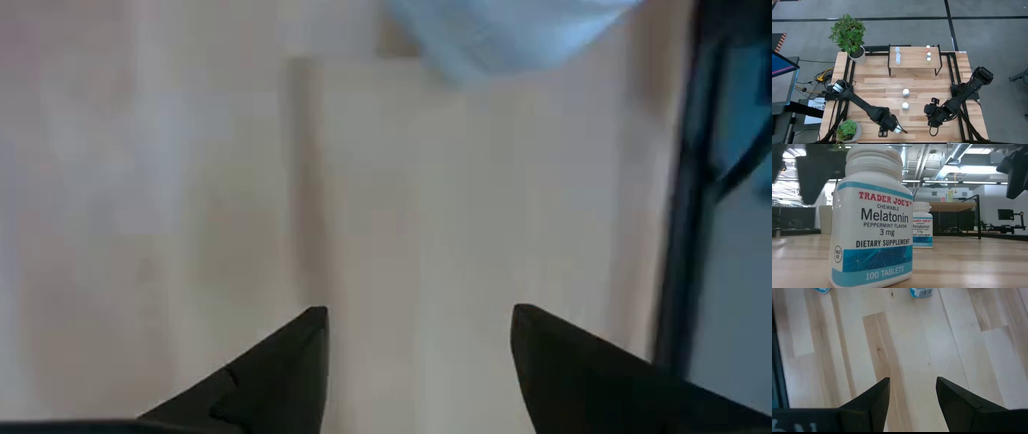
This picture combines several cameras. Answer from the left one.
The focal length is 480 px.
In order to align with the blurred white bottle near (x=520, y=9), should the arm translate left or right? right
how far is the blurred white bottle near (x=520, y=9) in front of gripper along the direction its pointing 0.3 in
